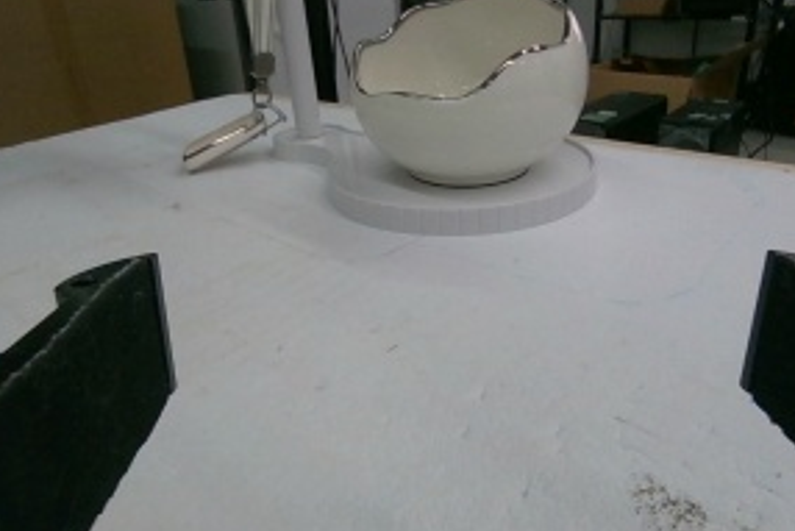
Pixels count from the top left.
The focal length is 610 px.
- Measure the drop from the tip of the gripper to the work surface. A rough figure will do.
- 79 mm
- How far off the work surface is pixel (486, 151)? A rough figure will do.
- 38 mm
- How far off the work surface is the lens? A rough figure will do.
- 135 mm
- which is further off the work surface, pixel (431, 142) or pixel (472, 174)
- pixel (431, 142)
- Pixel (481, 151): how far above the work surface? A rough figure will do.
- 38 mm
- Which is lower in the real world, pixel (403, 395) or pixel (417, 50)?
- pixel (403, 395)
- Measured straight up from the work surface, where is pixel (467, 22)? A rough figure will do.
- 92 mm
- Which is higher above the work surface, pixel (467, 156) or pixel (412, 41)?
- pixel (412, 41)
